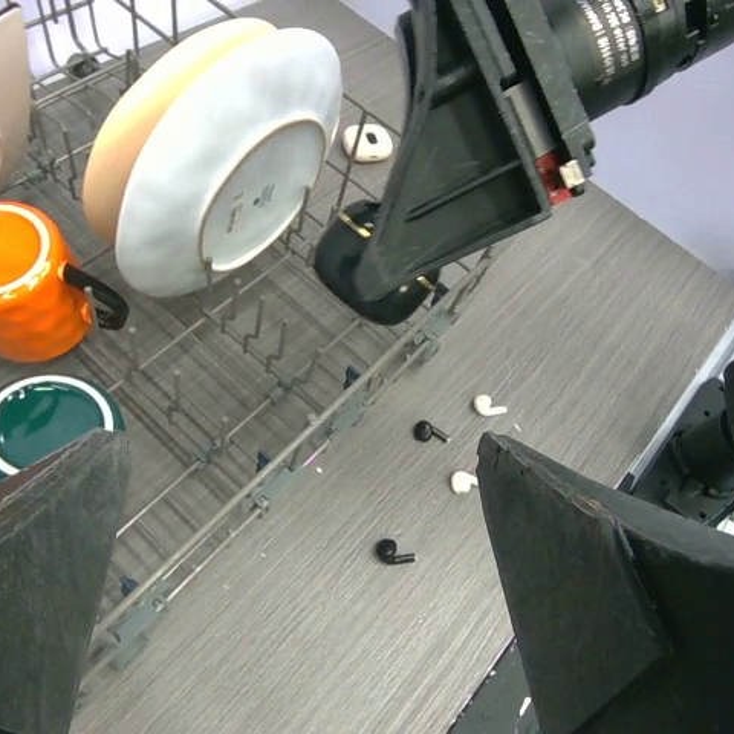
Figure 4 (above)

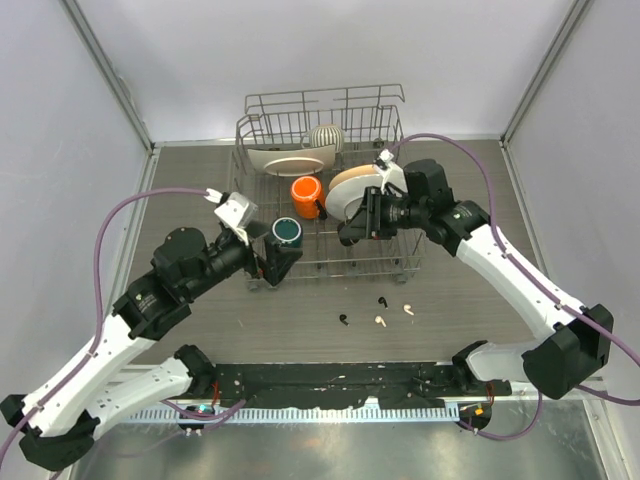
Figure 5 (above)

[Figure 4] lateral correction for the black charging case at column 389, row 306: Right 4cm
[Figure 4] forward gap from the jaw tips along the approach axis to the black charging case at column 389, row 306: 10cm
